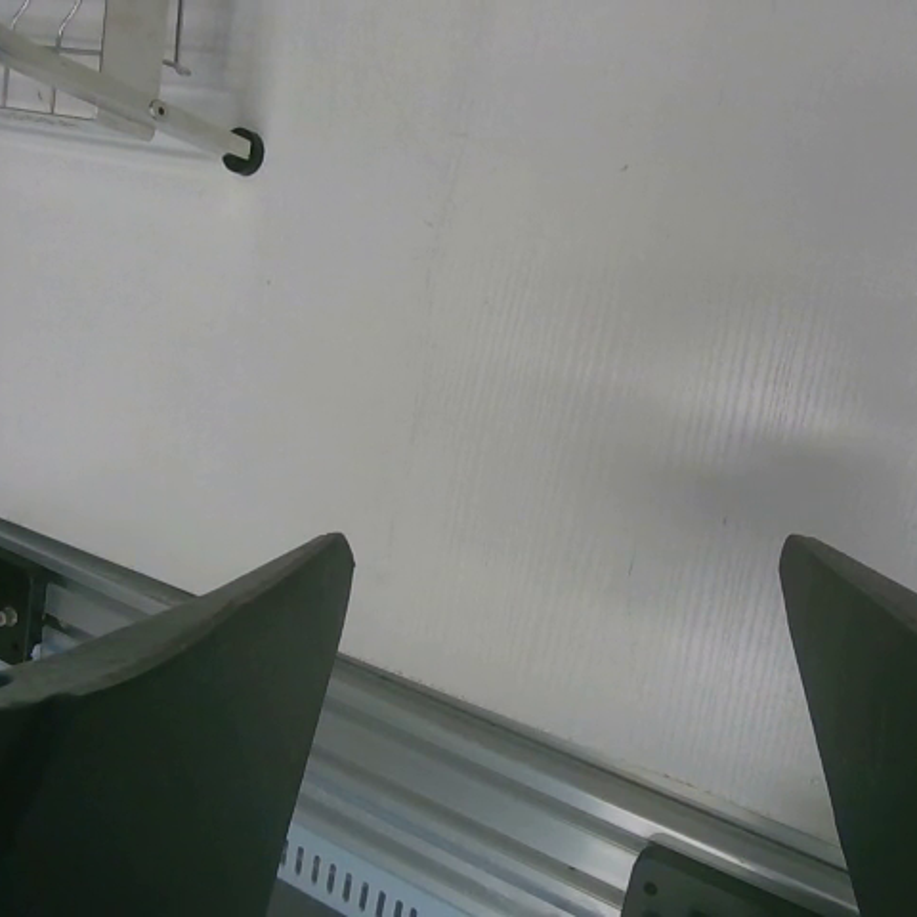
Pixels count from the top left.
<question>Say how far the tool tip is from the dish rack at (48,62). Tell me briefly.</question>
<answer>30.4 centimeters in a straight line.</answer>
